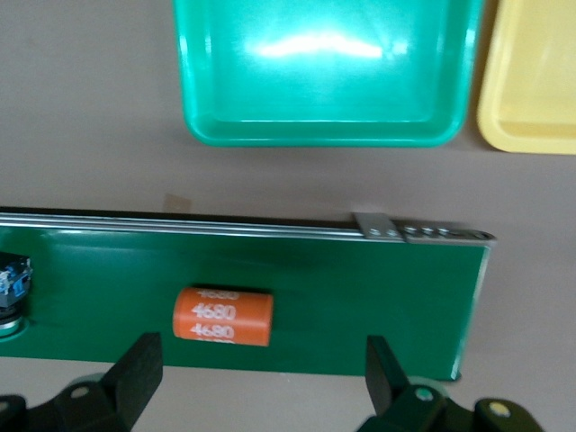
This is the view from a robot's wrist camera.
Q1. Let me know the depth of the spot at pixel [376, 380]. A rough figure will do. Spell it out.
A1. One hundred twenty-eight millimetres

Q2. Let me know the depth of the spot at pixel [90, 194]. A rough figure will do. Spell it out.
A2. Three hundred seventy-three millimetres

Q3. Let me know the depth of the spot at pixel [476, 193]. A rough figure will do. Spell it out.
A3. Three hundred fifty-four millimetres

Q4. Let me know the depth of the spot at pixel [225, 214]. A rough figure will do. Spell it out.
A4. Three hundred seventy-four millimetres

